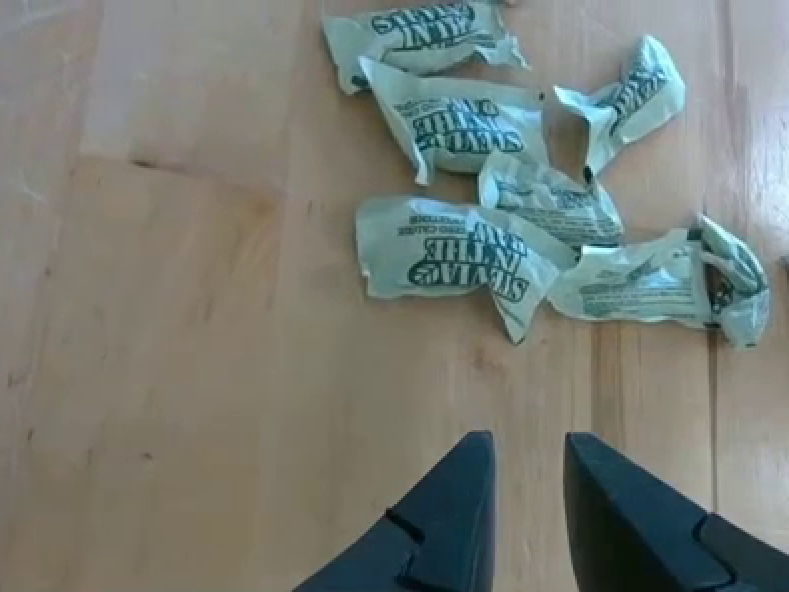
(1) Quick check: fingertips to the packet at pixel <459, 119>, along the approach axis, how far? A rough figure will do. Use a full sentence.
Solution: Counting only the direction the gripper points, the packet at pixel <459, 119> is ahead of the jaw tips by 9 cm.
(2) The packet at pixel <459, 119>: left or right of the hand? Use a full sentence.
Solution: In this image, the packet at pixel <459, 119> sits on the gripper's left.
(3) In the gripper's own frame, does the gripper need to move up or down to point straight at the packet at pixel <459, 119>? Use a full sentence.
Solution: In the gripper's frame, pointing straight at the packet at pixel <459, 119> requires the gripper to move up.
